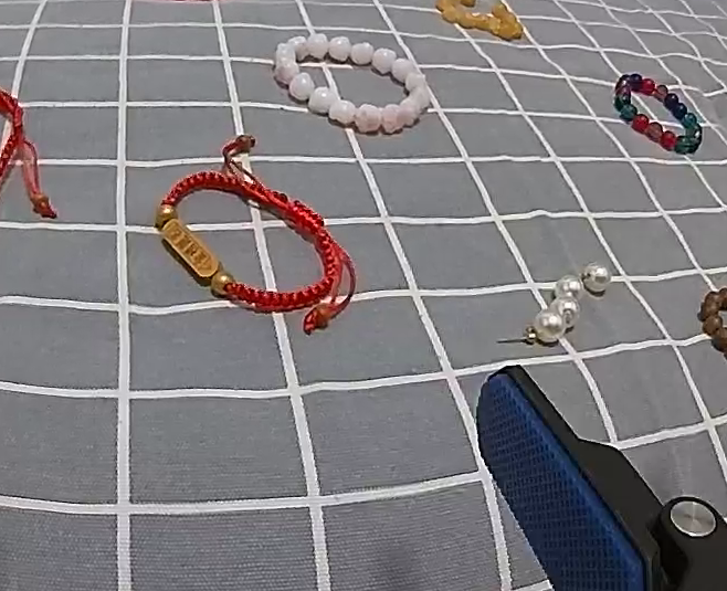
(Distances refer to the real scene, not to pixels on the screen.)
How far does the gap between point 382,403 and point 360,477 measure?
2.7 centimetres

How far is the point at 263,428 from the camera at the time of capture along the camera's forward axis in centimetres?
19.0

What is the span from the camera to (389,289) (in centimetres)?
23.9

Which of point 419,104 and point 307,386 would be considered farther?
point 419,104

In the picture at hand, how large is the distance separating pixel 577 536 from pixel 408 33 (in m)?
0.337

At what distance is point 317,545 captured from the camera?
0.171 metres

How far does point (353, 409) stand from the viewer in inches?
7.92

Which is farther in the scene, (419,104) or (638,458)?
(419,104)

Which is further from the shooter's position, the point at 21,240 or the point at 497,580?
the point at 21,240

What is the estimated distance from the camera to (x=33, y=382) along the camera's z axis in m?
0.182

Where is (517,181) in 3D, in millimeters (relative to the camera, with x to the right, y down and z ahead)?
(71, -49, 299)

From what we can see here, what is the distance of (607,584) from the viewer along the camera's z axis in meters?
0.077

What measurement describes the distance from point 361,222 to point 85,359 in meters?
0.116

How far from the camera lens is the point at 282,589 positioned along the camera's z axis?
0.162 metres

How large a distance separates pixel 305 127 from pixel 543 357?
0.472 feet

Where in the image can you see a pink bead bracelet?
(354, 82)

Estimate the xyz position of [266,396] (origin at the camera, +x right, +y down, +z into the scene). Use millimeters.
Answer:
(-28, 30, 198)

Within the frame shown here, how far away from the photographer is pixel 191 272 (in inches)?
8.93
